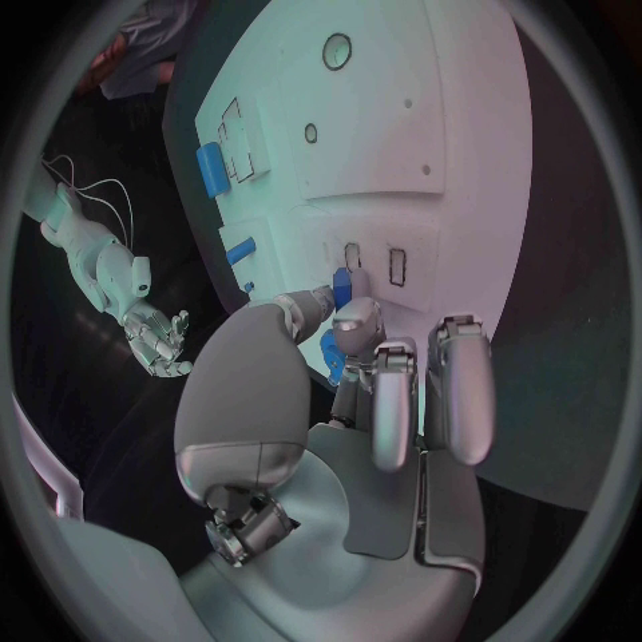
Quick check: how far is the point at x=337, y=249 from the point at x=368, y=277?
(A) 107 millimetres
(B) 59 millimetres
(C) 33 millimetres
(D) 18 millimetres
C
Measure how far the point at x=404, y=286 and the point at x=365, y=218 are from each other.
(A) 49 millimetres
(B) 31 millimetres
A
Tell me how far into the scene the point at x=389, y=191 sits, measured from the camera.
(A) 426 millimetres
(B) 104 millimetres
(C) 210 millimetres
B
